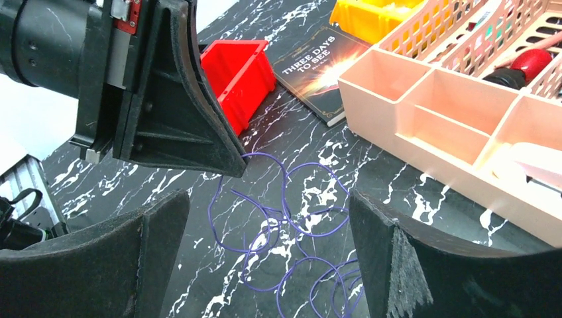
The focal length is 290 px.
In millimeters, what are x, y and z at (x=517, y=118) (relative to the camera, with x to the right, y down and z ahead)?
(207, -38, 248)

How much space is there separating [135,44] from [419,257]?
0.485 ft

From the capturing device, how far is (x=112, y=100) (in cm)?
15.7

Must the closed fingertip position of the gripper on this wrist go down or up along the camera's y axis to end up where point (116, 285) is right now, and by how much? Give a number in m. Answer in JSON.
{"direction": "down", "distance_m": 0.019}

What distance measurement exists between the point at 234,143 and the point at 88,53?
98mm

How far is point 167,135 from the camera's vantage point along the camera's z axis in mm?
178

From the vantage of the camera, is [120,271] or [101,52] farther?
[101,52]

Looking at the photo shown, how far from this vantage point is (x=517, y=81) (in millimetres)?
309

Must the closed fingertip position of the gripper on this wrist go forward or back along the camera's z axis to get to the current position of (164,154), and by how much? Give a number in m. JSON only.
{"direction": "forward", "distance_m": 0.043}

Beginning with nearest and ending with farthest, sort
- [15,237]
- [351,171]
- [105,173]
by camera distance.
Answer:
[351,171], [15,237], [105,173]

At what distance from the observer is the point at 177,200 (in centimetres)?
13.3

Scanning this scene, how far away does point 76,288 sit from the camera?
6.7 centimetres

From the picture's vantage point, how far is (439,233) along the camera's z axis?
0.088 metres

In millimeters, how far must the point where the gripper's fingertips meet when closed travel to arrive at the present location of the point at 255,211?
223

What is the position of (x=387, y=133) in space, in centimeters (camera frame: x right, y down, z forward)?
(12.1, -3.2, 32.7)

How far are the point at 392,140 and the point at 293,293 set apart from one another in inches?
7.86

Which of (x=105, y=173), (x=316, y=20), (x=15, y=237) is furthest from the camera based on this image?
(x=316, y=20)

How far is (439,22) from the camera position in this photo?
1.328 ft

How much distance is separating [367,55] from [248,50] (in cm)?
21.7

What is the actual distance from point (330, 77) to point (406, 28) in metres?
0.132

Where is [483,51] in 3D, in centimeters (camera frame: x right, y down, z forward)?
(24.4, -13.4, 34.3)

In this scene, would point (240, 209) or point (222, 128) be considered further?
point (240, 209)

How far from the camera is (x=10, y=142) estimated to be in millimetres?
630

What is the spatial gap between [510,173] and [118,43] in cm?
30.8

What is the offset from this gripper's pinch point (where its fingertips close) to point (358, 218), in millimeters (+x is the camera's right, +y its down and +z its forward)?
(43, 9, -17)

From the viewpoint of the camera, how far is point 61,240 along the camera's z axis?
3.20 inches

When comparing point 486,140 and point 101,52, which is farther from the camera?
point 486,140
